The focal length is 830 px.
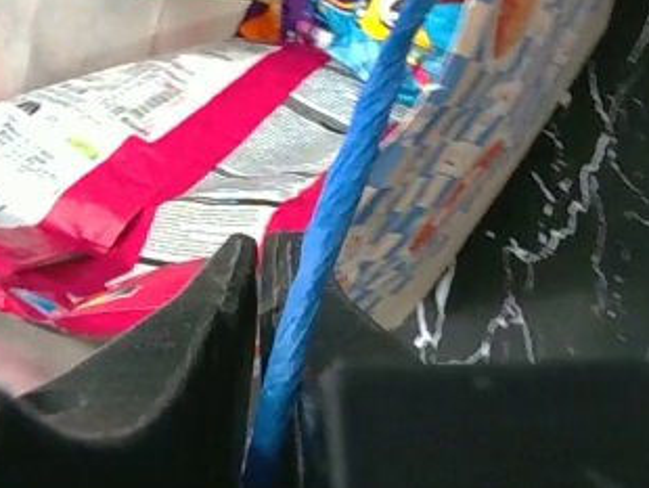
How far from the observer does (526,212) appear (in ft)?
1.357

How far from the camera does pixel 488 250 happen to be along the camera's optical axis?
435 millimetres

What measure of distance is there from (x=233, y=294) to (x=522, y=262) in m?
0.326

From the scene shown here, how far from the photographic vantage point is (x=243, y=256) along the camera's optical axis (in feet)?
0.433

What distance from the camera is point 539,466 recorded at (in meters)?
0.033

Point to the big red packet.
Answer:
(107, 200)

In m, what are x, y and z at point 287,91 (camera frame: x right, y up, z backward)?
(-0.016, 0.068, -0.362)

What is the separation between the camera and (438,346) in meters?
0.467

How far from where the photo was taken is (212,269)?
0.119m

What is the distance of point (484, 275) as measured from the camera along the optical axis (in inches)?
17.22

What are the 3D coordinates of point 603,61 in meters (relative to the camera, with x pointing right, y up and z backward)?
(0.128, 0.083, -0.373)

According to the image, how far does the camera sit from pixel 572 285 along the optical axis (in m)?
0.398
